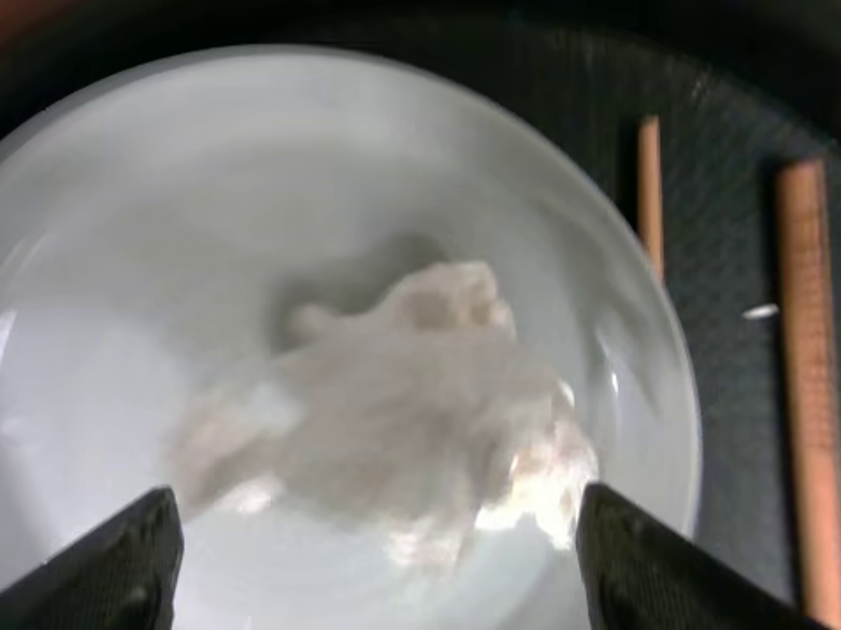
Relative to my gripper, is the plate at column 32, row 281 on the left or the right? left
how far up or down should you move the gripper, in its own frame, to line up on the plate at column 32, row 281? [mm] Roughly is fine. up by 17 mm
